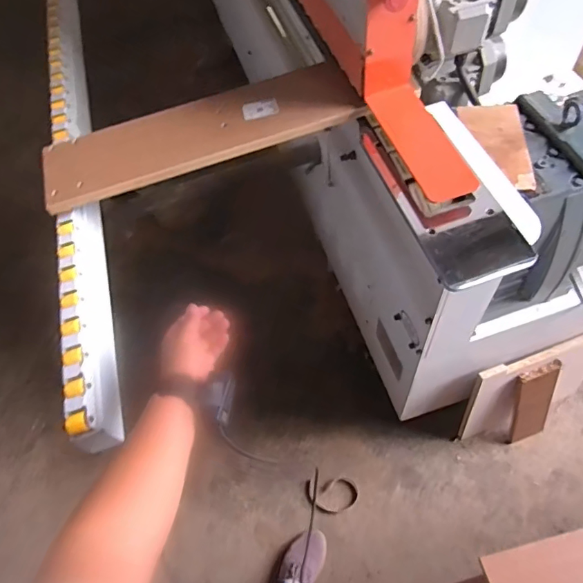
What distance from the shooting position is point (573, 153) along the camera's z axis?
772 millimetres

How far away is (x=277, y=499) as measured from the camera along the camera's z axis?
4.523 feet

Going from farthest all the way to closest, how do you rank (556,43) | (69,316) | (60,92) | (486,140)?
(556,43) → (60,92) → (486,140) → (69,316)

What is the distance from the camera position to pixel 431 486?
1.368 metres

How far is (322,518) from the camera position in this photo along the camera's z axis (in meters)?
1.330

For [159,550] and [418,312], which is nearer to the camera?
[159,550]

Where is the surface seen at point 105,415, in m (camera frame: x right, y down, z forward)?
(-0.267, 0.178, 0.659)

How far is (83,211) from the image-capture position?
0.861 m

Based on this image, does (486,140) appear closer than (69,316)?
No

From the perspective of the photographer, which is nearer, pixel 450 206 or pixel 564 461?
pixel 450 206

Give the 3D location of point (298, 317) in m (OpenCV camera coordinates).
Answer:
(0.023, 0.090, 1.599)

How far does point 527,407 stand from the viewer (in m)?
1.301

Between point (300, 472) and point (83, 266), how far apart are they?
0.964m

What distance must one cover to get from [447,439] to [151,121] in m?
1.253

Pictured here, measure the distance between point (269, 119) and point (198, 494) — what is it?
1.078 m

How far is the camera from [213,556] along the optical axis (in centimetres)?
127.5

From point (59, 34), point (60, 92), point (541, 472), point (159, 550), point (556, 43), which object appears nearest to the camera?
point (159, 550)

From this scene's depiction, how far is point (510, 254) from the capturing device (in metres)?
0.666

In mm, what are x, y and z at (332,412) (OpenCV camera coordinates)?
(137, 405, 1529)

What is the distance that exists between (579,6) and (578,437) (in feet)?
3.969

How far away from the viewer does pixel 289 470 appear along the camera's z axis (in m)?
1.435

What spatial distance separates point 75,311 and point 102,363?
93 mm

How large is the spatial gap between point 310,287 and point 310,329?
5.75 inches
